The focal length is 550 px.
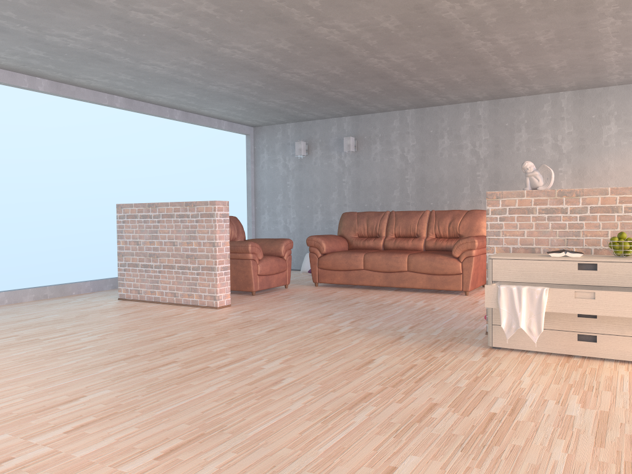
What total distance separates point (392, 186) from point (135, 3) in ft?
16.5

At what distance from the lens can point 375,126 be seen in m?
8.39

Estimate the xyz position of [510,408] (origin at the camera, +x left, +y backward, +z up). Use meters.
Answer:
(-0.88, -2.48, -0.78)

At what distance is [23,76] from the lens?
19.4 ft

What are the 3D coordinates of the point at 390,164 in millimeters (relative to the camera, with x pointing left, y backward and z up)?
(-1125, -8282, 1097)

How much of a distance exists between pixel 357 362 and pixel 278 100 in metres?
4.92

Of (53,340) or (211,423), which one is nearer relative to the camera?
(211,423)

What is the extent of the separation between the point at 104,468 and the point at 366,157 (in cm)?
703

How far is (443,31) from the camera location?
4705mm

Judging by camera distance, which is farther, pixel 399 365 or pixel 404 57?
pixel 404 57

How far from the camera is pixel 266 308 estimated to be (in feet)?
17.6

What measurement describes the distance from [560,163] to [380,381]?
17.5 ft

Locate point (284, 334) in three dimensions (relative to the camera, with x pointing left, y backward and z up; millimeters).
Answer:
(236, -4144, -736)

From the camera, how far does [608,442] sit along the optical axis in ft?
6.89

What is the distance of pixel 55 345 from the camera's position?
151 inches

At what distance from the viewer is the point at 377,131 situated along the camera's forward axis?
8373 mm

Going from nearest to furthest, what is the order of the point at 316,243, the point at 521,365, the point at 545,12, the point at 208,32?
the point at 521,365, the point at 545,12, the point at 208,32, the point at 316,243

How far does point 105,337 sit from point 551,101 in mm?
6094

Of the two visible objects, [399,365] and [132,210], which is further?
[132,210]

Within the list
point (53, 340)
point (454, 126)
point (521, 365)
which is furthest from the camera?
point (454, 126)

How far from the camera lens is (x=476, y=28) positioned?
15.2 feet

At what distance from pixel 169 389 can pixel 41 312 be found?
3064 millimetres

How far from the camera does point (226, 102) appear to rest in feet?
24.6
